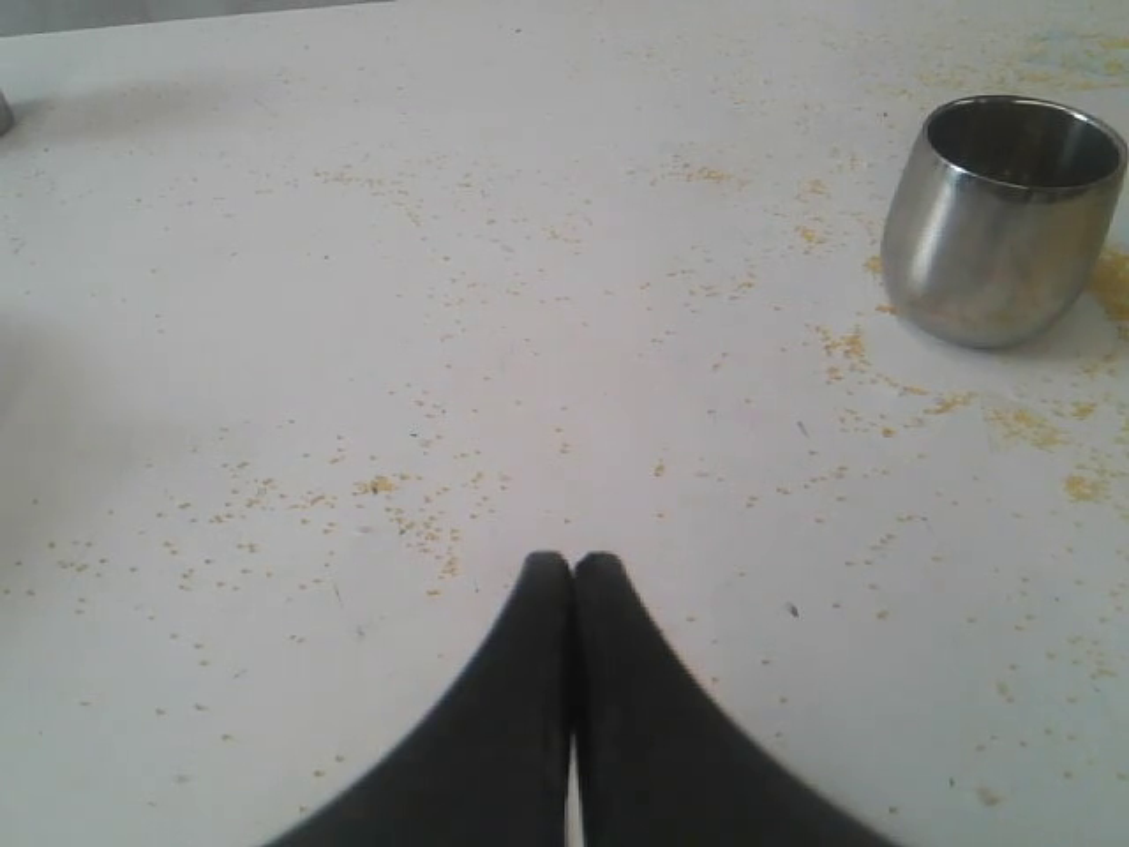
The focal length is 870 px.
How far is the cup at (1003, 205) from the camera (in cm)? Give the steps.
Physical size ≈ 9.3 cm
Edges: (957, 344), (1038, 101)
Size in pixels = √((1038 − 957)² + (344 − 101)²) = 256 px
Distance from the camera = focal length × physical size / size in pixels = 870 × 9.3 / 256 = 31.6 cm
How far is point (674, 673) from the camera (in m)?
0.086
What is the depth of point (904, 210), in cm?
33.1
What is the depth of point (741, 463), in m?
0.305
